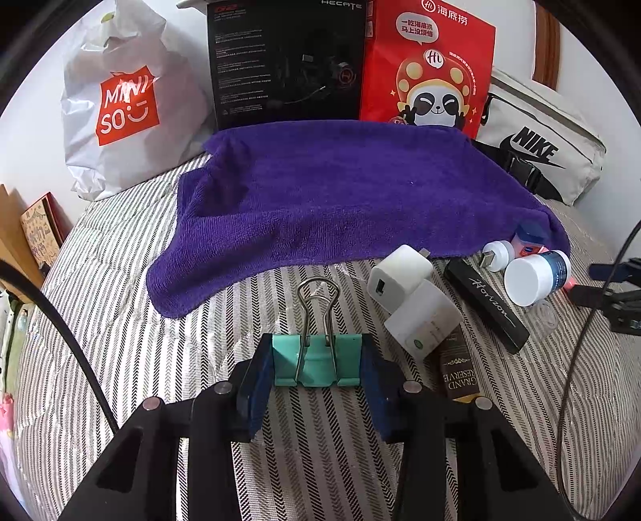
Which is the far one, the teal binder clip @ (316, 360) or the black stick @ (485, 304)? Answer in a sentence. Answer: The black stick sits farther back.
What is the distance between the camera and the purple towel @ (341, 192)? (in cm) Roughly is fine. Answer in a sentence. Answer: I'd estimate 21 cm.
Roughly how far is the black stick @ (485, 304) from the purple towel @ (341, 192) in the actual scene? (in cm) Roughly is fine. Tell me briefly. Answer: roughly 15 cm
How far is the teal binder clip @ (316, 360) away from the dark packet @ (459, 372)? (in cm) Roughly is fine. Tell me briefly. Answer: Somewhere around 7 cm.
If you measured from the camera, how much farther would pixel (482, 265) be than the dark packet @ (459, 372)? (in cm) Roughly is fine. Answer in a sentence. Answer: My estimate is 5 cm.
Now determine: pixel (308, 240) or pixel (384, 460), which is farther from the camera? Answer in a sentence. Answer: Pixel (308, 240) is the farther one.
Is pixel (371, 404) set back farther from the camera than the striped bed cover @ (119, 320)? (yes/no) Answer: No.
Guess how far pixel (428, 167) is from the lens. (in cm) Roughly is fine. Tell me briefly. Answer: Estimated at 26 cm.
